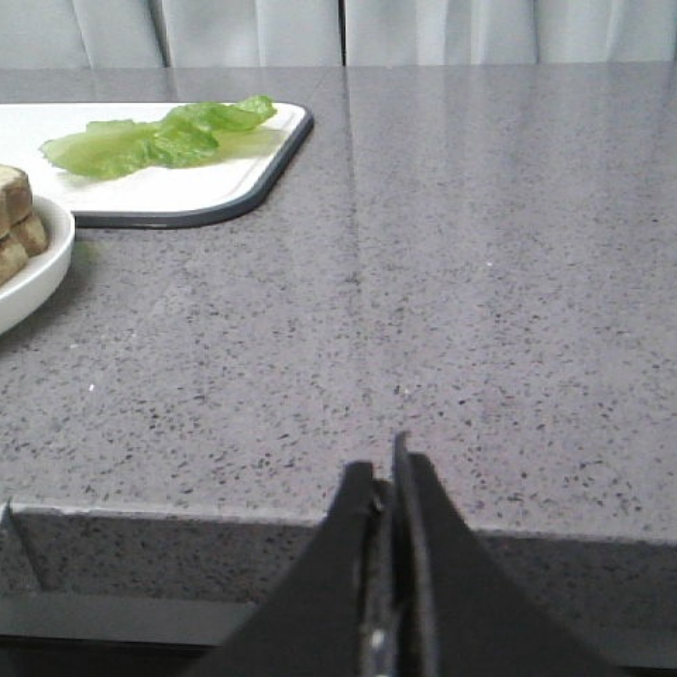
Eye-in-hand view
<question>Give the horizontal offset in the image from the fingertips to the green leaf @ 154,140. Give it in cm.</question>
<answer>left by 15.0 cm</answer>
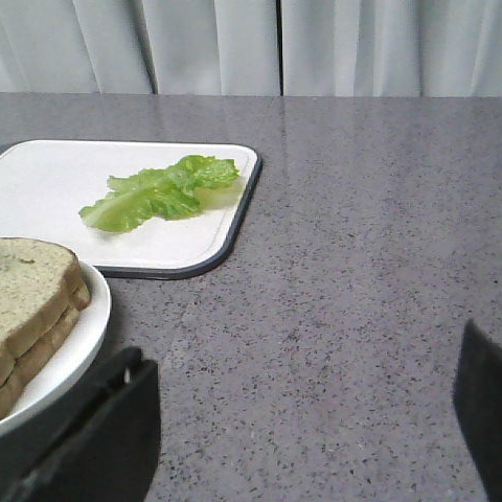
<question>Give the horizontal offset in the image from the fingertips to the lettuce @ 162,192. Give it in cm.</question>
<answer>left by 13.1 cm</answer>
